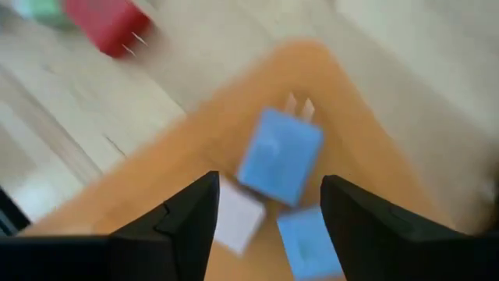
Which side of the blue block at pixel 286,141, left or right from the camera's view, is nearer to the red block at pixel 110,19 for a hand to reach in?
left
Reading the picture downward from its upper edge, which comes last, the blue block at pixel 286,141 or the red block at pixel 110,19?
the blue block
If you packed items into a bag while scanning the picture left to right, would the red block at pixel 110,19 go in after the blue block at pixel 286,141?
no
